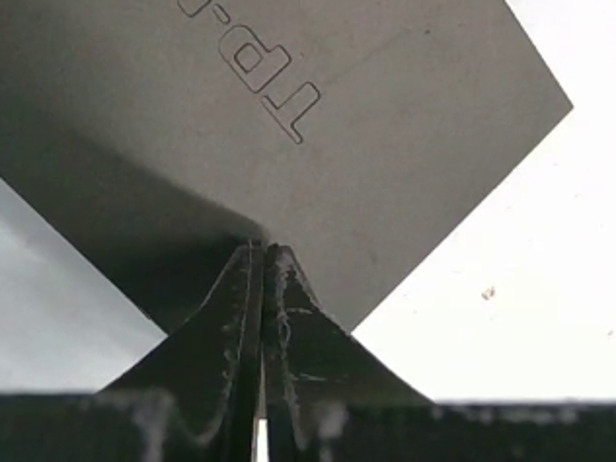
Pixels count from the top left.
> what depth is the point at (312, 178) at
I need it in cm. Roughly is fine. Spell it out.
Sixteen centimetres.
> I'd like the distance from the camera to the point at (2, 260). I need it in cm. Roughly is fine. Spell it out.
Sixteen centimetres.
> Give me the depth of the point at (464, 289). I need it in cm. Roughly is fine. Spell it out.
Twenty-one centimetres.
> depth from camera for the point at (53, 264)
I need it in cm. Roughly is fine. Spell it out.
Sixteen centimetres.
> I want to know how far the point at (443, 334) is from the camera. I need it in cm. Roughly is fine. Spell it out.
Twenty-one centimetres.
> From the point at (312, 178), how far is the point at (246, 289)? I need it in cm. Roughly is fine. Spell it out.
Four centimetres.
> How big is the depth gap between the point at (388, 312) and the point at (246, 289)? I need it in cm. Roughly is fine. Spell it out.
Eight centimetres.
